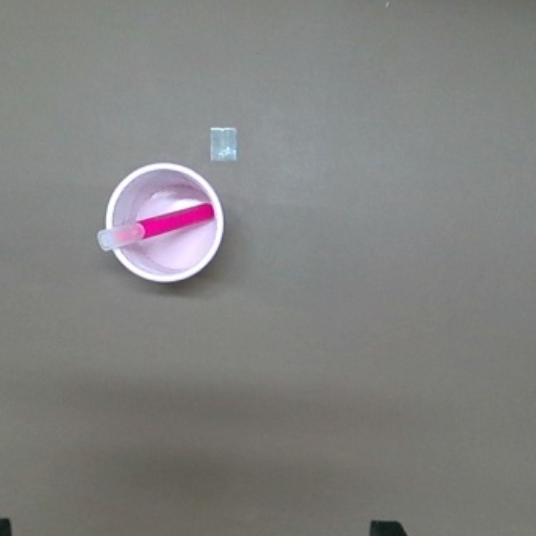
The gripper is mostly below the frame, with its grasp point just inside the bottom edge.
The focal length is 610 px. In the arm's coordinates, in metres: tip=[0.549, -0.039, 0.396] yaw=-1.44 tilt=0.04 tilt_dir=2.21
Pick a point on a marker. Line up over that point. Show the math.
Marker: at (166, 222)
Spot straight below the gripper: (234, 326)
Error right in the picture ≈ -0.052 m
Error up in the picture ≈ 0.096 m
Picture right, in the arm's axes = (cos(yaw), sin(yaw)) = (cos(-1.44), sin(-1.44)) = (0.130, -0.991)
Picture up, in the arm's axes = (-sin(yaw), cos(yaw)) = (0.991, 0.130)
Move = error right * picture right + error up * picture up = -0.052 * (0.130, -0.991) + 0.096 * (0.991, 0.130) = (0.088, 0.064) m
Goal = tip + move = (0.549, -0.039) + (0.088, 0.064) = (0.637, 0.025) m
Length of the move = sqrt(0.088^2 + 0.064^2) = 0.109 m
Lined up already (within 0.02 m)? 0.109 >= 0.02, so no
